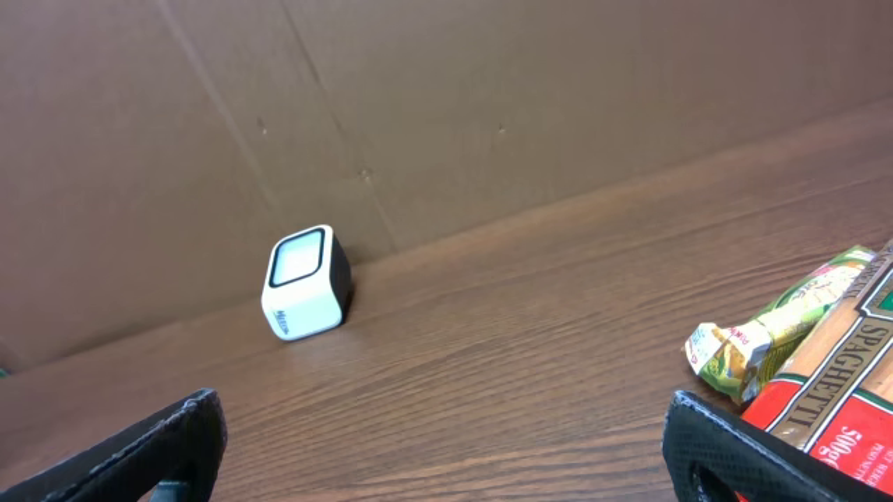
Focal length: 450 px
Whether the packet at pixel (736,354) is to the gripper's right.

Yes.

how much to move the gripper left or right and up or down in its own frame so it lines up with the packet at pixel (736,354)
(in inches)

6.4 right and 3.4 down

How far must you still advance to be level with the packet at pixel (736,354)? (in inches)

5.2

